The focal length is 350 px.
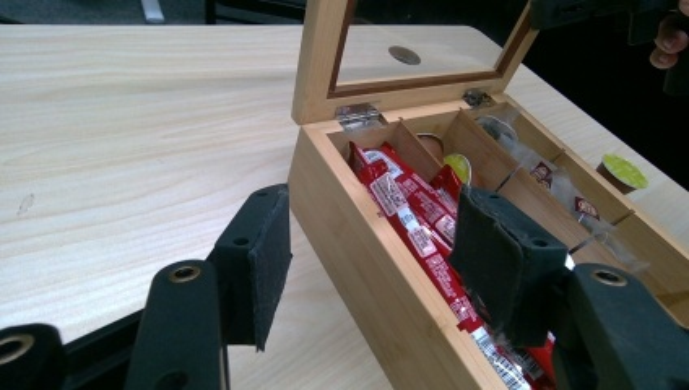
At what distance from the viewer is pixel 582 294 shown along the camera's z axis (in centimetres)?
6.3

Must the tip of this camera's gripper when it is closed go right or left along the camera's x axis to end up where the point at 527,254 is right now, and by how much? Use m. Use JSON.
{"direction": "right", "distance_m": 0.028}

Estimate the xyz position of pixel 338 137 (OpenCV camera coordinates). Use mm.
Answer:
(-4, -39, 239)

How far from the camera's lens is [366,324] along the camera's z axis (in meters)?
0.221

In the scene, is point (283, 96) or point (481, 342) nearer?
point (481, 342)

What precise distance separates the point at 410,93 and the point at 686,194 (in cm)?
46.2

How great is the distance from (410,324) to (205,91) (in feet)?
0.925

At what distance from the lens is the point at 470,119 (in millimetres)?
294

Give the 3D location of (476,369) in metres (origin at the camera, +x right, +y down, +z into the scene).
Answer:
(0.059, 0.077, 0.155)

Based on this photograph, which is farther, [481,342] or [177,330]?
[481,342]

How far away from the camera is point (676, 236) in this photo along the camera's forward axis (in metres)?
0.401

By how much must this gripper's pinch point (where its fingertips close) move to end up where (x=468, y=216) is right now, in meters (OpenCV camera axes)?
(0.024, -0.002, -0.019)

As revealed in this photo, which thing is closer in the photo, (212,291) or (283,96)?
(212,291)

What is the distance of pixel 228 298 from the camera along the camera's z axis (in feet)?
0.239

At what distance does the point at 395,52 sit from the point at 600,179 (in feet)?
0.657

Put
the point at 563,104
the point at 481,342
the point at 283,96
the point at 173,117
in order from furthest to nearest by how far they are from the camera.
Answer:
the point at 563,104
the point at 283,96
the point at 173,117
the point at 481,342

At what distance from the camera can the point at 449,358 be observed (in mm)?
163

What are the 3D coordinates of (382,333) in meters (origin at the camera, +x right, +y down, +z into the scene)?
(0.022, 0.082, 0.208)

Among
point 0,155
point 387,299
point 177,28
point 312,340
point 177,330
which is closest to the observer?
point 177,330

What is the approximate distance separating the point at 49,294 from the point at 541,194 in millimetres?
322

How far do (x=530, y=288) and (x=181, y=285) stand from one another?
6.9 cm

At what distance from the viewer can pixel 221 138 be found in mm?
304

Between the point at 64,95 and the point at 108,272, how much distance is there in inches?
6.83

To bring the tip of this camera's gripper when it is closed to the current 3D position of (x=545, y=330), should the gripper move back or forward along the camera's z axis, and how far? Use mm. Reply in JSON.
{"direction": "back", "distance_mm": 37}

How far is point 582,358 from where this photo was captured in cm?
6.4

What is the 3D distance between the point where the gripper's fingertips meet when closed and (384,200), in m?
0.095

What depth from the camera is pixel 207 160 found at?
0.934 ft
